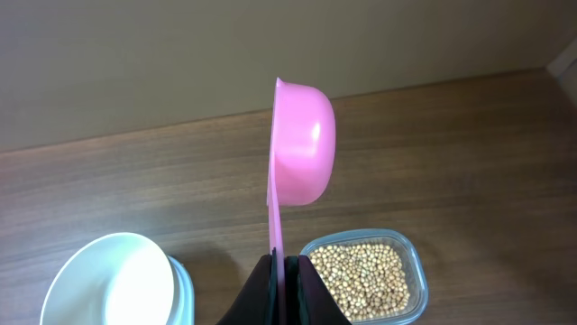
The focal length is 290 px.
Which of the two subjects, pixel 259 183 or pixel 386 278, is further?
pixel 259 183

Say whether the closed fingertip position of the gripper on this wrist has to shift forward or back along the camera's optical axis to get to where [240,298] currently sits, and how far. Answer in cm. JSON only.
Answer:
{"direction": "back", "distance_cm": 3.0}

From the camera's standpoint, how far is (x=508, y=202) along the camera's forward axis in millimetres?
470

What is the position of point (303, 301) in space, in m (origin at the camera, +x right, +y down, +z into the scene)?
(0.004, 0.033, 0.068)

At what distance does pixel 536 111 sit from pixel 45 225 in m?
0.935

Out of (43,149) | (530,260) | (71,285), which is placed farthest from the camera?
(43,149)

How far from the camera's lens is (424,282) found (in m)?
0.362

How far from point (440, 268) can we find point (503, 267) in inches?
3.55

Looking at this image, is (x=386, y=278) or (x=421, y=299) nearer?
(x=421, y=299)

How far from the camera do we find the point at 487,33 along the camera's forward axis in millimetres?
498

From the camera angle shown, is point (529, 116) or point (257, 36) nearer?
point (257, 36)

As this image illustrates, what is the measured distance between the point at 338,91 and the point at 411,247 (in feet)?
1.081

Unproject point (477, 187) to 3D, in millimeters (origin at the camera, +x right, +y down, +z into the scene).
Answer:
(322, 43, 487)

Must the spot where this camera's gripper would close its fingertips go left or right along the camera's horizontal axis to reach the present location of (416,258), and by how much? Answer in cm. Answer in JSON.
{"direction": "right", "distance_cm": 16.8}

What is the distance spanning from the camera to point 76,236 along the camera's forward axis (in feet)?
1.680

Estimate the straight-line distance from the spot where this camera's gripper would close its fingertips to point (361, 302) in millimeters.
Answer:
337

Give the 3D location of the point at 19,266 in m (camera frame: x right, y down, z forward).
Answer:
(-0.455, 0.179, 0.495)

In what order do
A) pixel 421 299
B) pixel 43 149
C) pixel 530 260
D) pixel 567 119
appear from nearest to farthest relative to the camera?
pixel 421 299
pixel 530 260
pixel 567 119
pixel 43 149

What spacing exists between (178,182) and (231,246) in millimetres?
163

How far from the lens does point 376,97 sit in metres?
0.593

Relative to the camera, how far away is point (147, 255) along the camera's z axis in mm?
424

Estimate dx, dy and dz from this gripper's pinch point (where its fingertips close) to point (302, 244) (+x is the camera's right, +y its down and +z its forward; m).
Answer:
(0.028, 0.097, 0.375)

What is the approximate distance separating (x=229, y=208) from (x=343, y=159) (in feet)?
0.733

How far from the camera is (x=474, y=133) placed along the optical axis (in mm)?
535

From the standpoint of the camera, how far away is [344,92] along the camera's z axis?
1.931 ft

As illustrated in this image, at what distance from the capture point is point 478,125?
543mm

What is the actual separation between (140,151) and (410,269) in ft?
1.722
